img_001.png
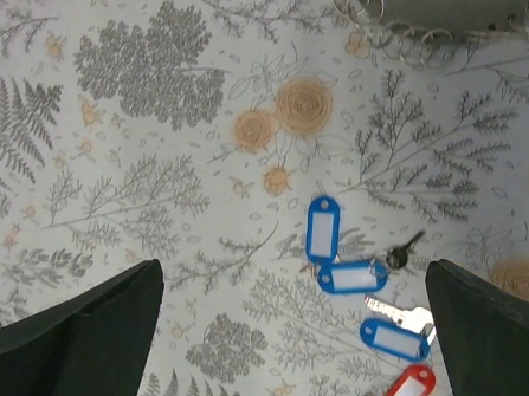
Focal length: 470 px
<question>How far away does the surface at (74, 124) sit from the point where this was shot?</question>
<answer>About 38.7 cm.</answer>
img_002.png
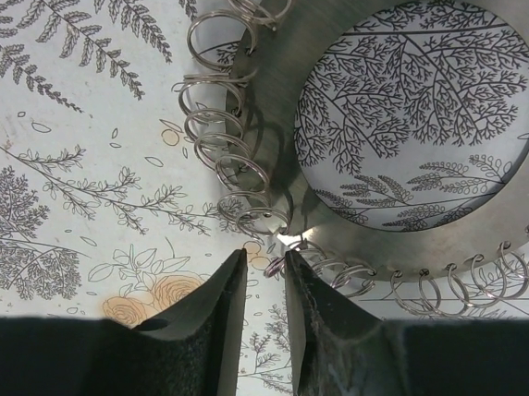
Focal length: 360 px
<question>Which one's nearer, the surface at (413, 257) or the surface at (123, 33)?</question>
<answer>The surface at (123, 33).</answer>
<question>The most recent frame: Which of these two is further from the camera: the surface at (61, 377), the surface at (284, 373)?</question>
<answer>The surface at (284, 373).</answer>
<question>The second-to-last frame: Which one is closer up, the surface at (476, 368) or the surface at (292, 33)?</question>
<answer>The surface at (476, 368).</answer>
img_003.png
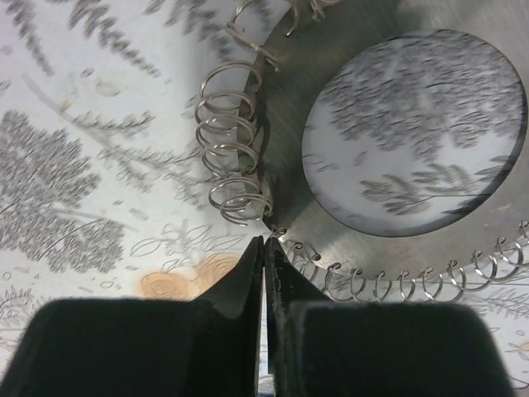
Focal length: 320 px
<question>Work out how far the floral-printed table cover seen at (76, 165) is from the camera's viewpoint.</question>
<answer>About 14.7 cm.</answer>
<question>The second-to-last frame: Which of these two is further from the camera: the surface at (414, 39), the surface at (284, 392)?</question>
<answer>The surface at (284, 392).</answer>
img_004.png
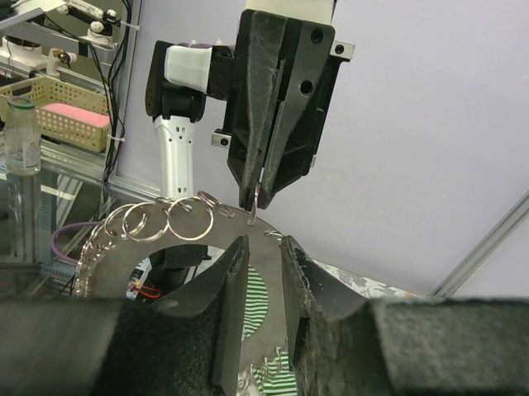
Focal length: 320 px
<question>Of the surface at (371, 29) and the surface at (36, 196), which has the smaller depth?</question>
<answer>The surface at (371, 29).</answer>
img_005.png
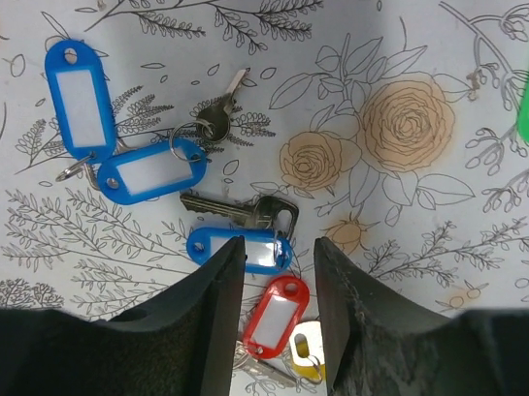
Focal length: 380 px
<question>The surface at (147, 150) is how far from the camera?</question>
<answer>About 16.0 cm.</answer>
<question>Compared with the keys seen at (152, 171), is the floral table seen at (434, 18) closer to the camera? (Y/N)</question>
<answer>Y.</answer>
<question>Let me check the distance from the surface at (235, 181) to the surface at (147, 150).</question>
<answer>About 3.9 cm.</answer>
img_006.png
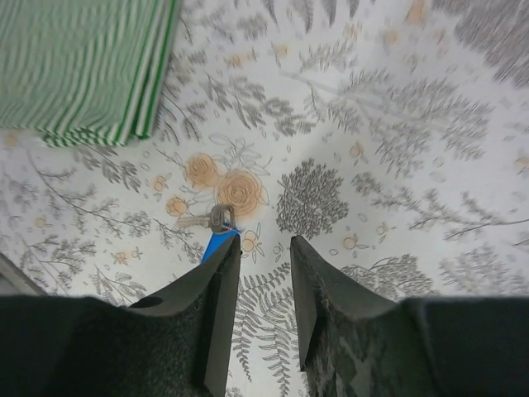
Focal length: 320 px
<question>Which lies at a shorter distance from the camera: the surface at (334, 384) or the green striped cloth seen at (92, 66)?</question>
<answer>The surface at (334, 384).</answer>
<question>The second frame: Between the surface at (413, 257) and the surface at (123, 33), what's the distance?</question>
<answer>About 15.0 cm.</answer>
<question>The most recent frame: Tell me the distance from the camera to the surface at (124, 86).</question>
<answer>About 28.7 cm.</answer>
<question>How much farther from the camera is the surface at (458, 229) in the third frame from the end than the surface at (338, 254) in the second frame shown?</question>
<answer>70.8 cm.</answer>
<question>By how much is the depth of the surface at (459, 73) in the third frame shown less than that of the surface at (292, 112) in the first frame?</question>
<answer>19.9 cm.</answer>
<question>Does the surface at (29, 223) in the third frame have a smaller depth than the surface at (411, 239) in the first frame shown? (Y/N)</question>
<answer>Y.</answer>
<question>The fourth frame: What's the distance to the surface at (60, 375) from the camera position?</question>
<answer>About 3.0 cm.</answer>
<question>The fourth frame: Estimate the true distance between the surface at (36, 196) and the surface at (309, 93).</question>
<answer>About 83.5 cm.</answer>
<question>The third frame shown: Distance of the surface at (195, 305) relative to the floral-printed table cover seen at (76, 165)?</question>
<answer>About 14.2 cm.</answer>
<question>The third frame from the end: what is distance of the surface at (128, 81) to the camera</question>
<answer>About 72.0 cm.</answer>
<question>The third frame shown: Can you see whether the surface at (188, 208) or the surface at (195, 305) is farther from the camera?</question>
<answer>The surface at (188, 208).</answer>
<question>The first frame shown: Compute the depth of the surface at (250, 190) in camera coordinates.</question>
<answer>About 33.9 cm.</answer>
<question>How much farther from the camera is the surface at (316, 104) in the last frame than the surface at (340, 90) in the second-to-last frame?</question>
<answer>11.6 cm.</answer>
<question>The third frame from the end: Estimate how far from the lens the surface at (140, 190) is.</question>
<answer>About 84.6 cm.</answer>
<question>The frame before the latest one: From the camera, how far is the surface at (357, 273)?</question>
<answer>About 10.4 cm.</answer>
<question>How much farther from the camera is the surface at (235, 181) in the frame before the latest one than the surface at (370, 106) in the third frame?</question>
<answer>4.0 cm.</answer>
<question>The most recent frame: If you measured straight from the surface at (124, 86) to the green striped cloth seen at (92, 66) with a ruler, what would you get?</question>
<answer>About 4.7 cm.</answer>
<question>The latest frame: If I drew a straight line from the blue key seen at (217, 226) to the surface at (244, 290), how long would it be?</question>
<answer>About 5.7 cm.</answer>
